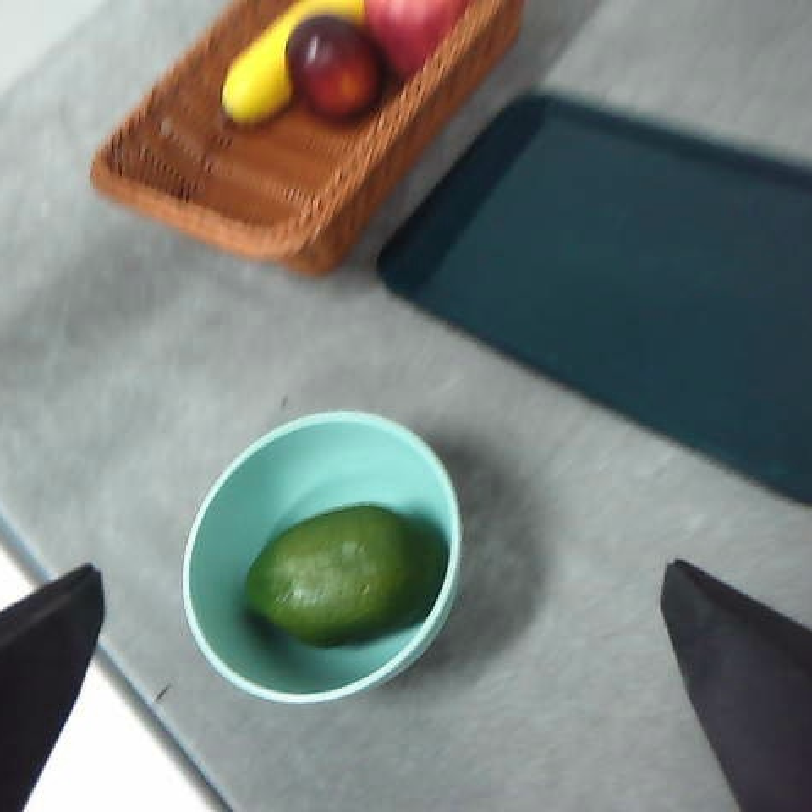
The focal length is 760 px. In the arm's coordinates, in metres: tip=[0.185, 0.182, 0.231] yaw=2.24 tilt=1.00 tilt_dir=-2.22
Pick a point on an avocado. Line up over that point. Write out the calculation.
Avocado: pixel (339, 574)
Spot straight below the gripper: (584, 771)
Gap right in the image ~ -0.078 m
Gap up in the image ~ 0.066 m
Image right, in the arm's axes = (cos(yaw), sin(yaw)) = (cos(2.24), sin(2.24)) = (-0.620, 0.784)
Image up, in the arm's axes = (-sin(yaw), cos(yaw)) = (-0.784, -0.620)
Move = gap right * image right + gap up * image up = -0.078 * (-0.620, 0.784) + 0.066 * (-0.784, -0.620) = (-0.003, -0.102) m
Goal = tip + move = (0.185, 0.182) + (-0.003, -0.102) = (0.182, 0.080) m
Distance to move = sqrt((-0.003)**2 + (-0.102)**2) = 0.102 m
Lined up before moving (within 0.02 m)? 0.102 >= 0.02, so no
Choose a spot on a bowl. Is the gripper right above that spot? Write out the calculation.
Bowl: pixel (235, 516)
Spot straight below the gripper: (584, 771)
Gap right in the image ~ -0.131 m
Gap up in the image ~ 0.101 m
Image right, in the arm's axes = (cos(yaw), sin(yaw)) = (cos(2.24), sin(2.24)) = (-0.620, 0.784)
Image up, in the arm's axes = (-sin(yaw), cos(yaw)) = (-0.784, -0.620)
Move = gap right * image right + gap up * image up = -0.131 * (-0.620, 0.784) + 0.101 * (-0.784, -0.620) = (0.002, -0.165) m
Goal = tip + move = (0.185, 0.182) + (0.002, -0.165) = (0.187, 0.017) m
Distance to move = sqrt(0.002**2 + (-0.165)**2) = 0.165 m
Lined up (within 0.02 m)? 0.165 >= 0.02, so no
